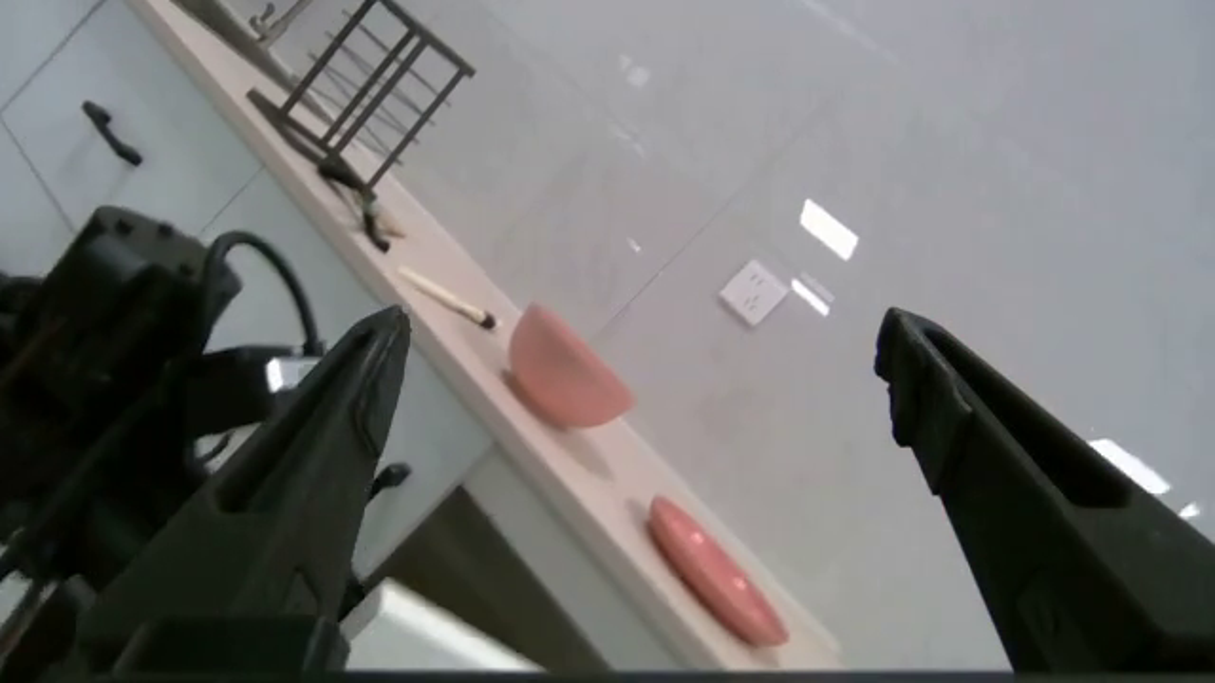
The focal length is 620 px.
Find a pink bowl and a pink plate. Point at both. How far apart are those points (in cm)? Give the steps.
Pink bowl: at (566, 386), depth: about 54.7 cm
Pink plate: at (735, 617), depth: about 47.5 cm
Difference in the image plane: about 21.9 cm
Depth difference = 54.7 - 47.5 = 7.2 cm
Distance = sqrt(difference in the image plane^2 + depth difference^2) = sqrt(21.9^2 + 7.2^2) = 23.1 cm
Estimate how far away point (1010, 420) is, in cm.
9.3
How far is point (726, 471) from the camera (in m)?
1.012
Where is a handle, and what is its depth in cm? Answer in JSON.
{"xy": [95, 110], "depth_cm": 70.3}
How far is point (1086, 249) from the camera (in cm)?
92.6
